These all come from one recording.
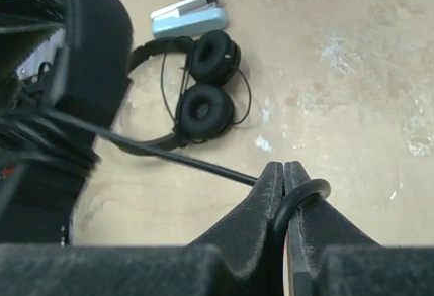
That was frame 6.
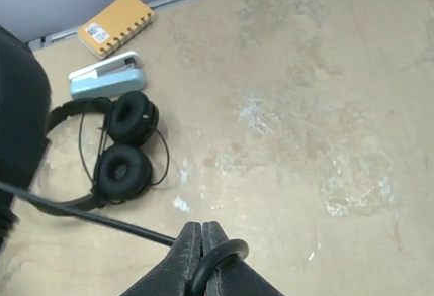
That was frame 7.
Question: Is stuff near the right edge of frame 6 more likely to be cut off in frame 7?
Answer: No.

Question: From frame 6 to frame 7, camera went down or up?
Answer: Up.

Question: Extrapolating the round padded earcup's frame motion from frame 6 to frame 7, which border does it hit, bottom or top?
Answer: Bottom.

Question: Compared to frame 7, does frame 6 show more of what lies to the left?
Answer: Yes.

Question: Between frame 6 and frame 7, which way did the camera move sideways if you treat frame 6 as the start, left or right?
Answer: Right.

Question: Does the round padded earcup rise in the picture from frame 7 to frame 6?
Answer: Yes.

